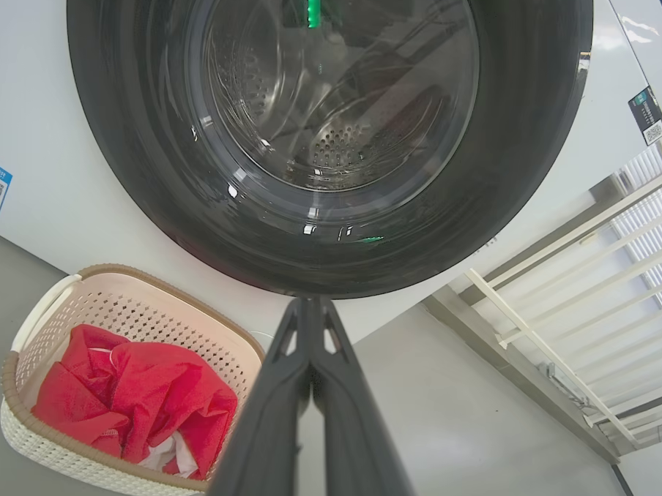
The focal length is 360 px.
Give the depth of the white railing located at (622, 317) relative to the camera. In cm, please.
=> 181.3
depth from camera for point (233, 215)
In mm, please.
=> 470
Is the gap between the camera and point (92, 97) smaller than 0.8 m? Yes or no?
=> yes
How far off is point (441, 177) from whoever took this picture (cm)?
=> 44.9
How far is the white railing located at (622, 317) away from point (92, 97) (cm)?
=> 233.7
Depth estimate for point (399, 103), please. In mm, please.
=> 427
